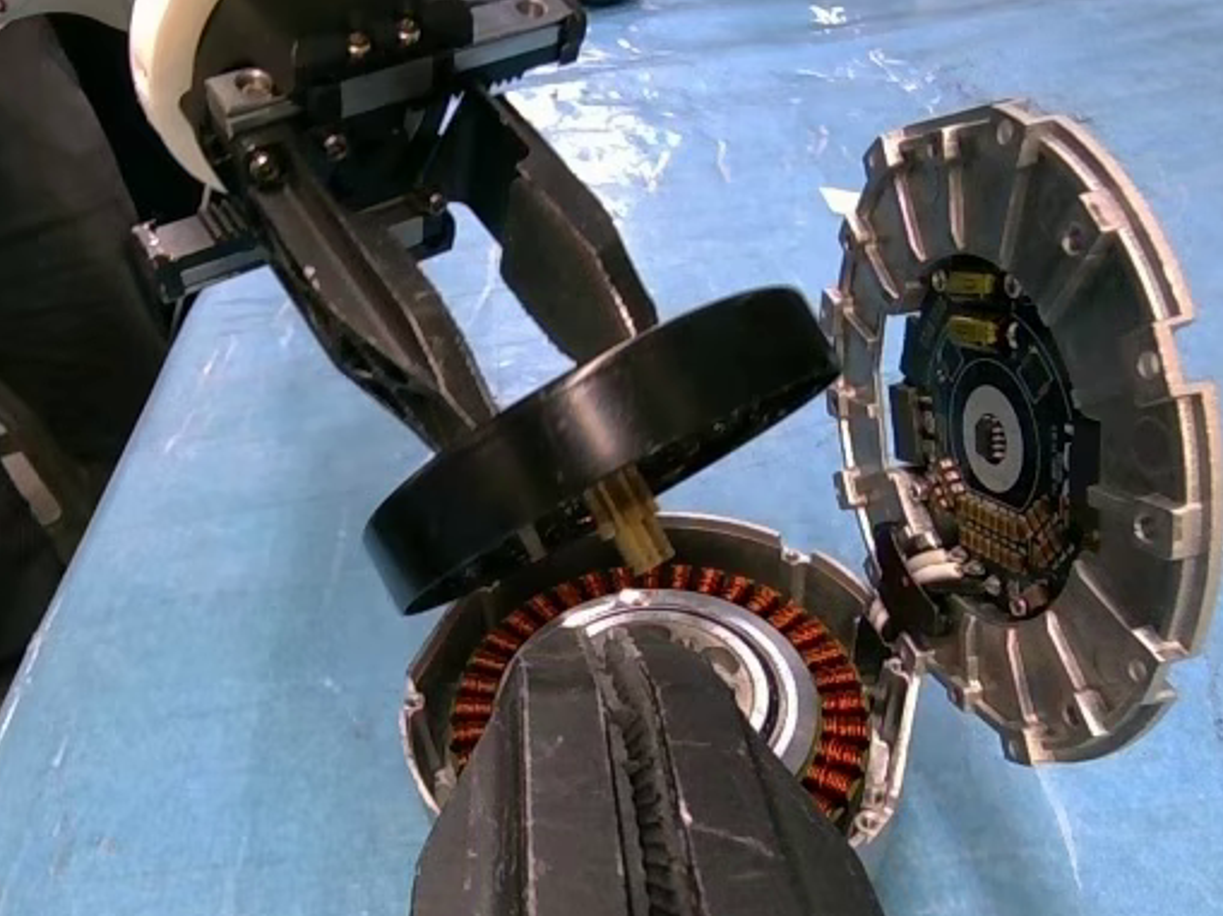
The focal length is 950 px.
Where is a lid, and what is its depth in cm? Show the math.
Pixel: (1031, 477)
Edge pixels: (996, 104), (1055, 758)
Size in the image = sqrt((1055 - 996)**2 + (758 - 104)**2) = 657 px
Actual size ~ 8.6 cm
Distance from the camera = focal length * actual size / size in the image = 950 * 8.6 / 657 = 12.4 cm
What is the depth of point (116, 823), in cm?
21.6
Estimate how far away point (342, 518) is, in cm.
28.3
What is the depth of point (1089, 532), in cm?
11.5
